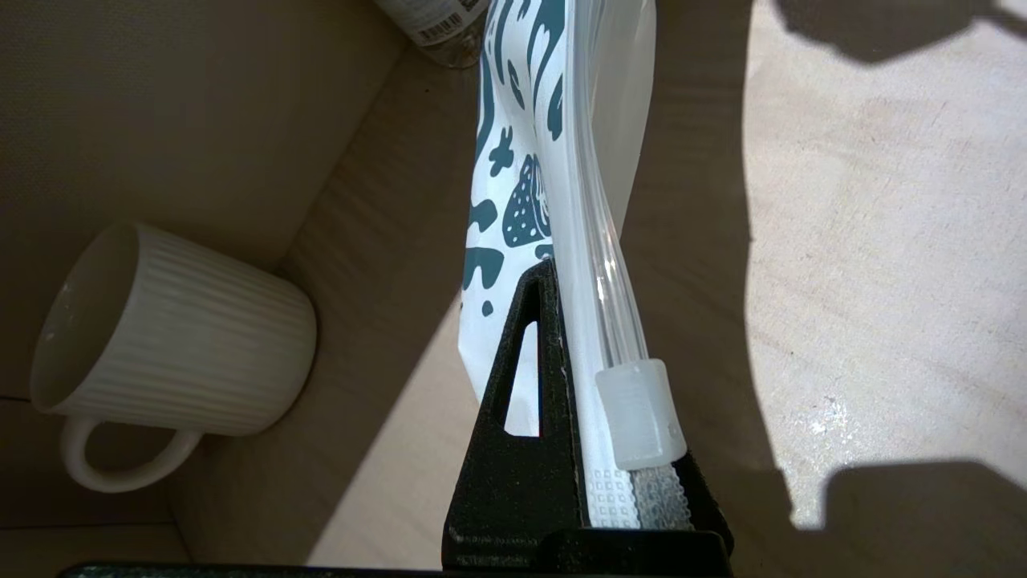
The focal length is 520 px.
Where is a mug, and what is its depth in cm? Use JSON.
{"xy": [176, 343], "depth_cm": 22.3}
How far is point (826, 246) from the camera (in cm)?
16.6
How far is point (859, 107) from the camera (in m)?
0.174
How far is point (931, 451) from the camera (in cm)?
13.8
